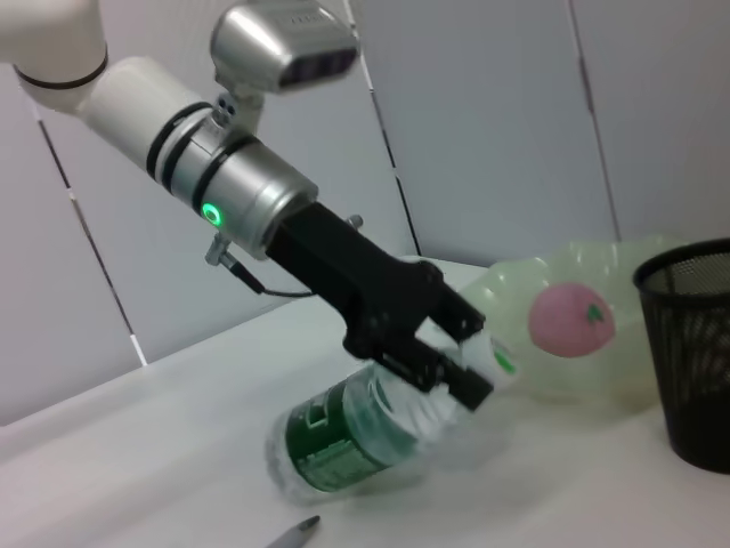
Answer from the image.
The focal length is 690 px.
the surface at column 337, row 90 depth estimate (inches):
35.6
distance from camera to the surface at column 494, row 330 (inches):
22.5
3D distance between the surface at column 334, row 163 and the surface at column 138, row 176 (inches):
9.8
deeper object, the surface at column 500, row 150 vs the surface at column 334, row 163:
surface at column 334, row 163
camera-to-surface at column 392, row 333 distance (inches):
13.5
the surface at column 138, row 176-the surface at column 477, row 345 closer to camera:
surface at column 477, row 345
